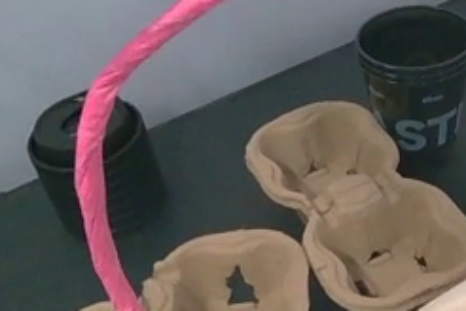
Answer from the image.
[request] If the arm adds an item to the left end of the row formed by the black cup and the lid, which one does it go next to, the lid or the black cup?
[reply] the lid
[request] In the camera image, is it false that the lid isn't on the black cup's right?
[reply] no
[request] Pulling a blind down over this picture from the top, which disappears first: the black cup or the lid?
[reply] the black cup
